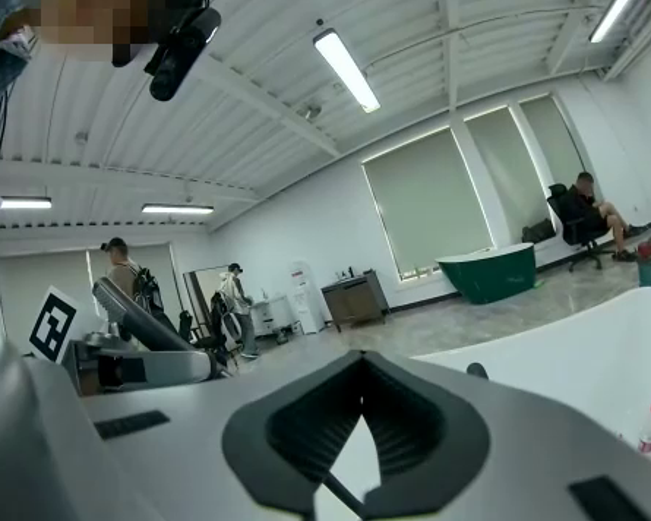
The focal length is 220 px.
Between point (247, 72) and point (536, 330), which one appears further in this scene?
point (247, 72)

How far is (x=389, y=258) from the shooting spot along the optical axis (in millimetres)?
3427

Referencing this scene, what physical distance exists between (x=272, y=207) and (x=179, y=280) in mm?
2515

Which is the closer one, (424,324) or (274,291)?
(424,324)

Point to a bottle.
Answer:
(650,423)

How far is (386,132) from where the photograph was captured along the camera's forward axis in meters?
2.91

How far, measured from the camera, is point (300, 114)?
2.44 m

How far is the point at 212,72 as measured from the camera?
1399mm

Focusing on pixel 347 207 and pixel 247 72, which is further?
pixel 347 207

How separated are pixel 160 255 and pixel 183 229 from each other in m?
0.78

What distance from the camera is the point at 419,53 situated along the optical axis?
167.7 cm

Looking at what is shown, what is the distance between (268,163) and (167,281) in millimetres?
3215

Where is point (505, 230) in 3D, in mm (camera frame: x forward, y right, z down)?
(2566, 2633, -407)

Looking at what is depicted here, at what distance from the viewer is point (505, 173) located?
2.46m

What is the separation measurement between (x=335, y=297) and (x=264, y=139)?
8.239ft

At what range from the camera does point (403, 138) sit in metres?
3.09

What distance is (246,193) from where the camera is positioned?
4.04m

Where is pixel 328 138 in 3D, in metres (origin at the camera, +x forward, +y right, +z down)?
(3.048, 0.004, -1.847)
